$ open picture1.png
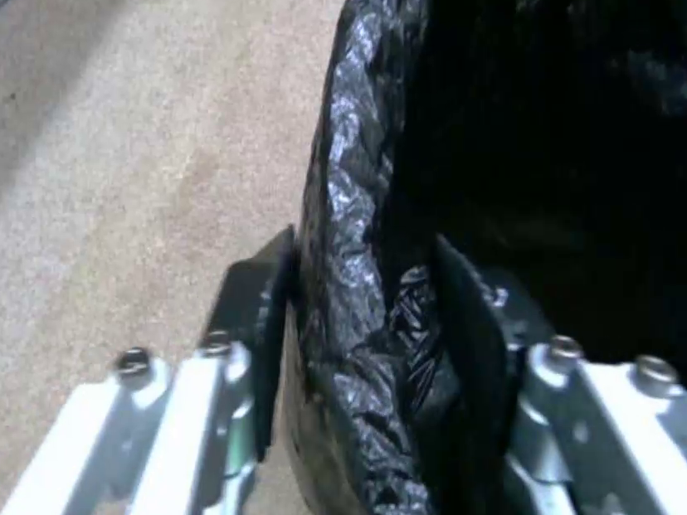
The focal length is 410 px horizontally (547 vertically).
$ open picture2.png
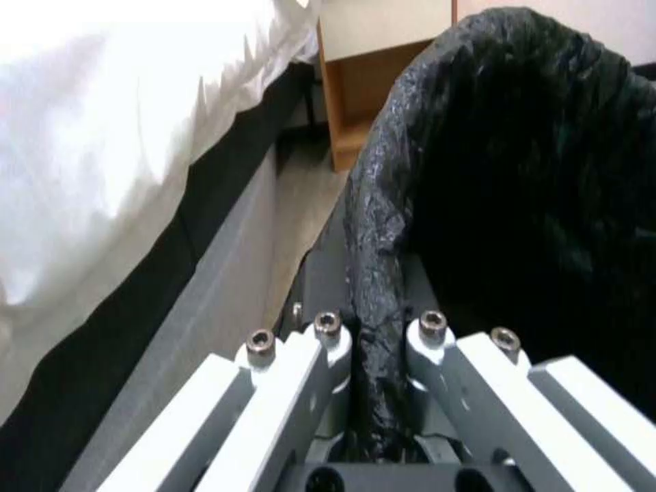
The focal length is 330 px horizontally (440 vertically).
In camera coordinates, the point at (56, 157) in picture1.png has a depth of 36.5 cm.
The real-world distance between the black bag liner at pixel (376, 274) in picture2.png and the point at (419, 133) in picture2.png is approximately 4.6 cm.
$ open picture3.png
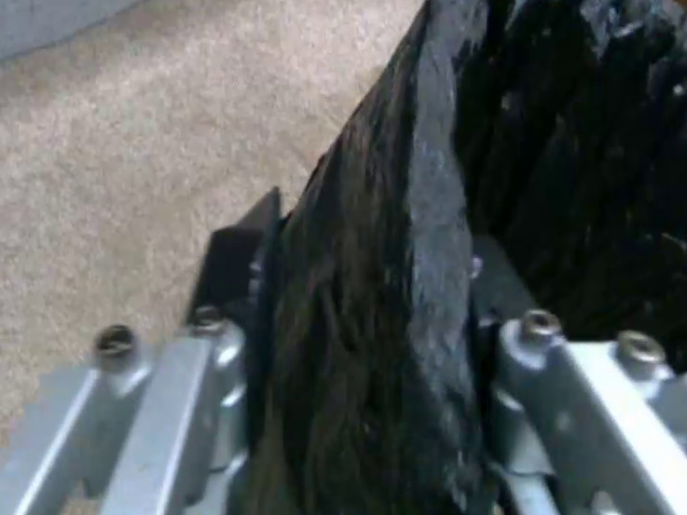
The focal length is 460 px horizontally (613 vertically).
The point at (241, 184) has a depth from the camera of 38.0 cm.
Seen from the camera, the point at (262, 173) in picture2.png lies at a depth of 77.4 cm.
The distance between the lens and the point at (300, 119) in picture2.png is 139.7 cm.
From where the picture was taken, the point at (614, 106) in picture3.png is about 18.7 cm away.
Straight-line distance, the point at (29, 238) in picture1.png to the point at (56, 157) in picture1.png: 6.4 cm.
